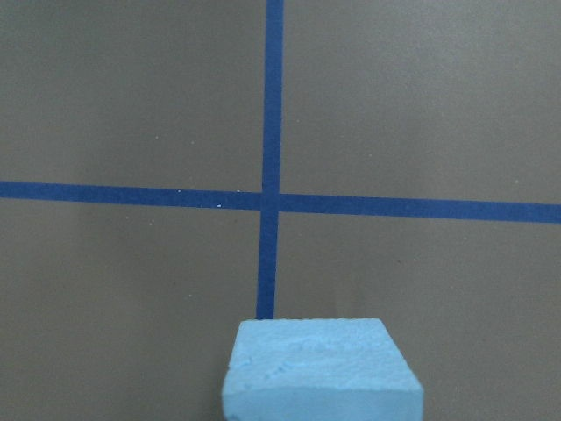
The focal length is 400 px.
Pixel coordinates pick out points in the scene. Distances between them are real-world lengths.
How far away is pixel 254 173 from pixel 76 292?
0.122 meters

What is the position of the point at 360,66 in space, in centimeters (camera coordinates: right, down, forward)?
(4.4, -7.9, 22.4)

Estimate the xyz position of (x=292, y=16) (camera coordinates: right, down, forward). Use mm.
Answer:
(7, -109, 228)

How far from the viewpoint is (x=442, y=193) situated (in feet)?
0.716

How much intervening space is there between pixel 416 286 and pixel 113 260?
168mm

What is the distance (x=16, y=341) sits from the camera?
0.230 m

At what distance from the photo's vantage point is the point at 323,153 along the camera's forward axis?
22.3 centimetres

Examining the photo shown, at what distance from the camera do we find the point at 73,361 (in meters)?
0.227

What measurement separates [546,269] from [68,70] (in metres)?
0.288

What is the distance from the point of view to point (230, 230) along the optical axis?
0.738ft

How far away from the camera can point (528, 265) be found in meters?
0.213

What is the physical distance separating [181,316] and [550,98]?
23.3 cm

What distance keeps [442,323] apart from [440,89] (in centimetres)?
12.6

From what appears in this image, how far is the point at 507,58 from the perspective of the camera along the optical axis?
8.62 inches

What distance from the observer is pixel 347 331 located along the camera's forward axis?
0.152 metres

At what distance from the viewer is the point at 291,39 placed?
227 millimetres

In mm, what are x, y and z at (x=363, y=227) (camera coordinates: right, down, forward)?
(45, 10, 220)

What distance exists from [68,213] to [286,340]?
157 mm
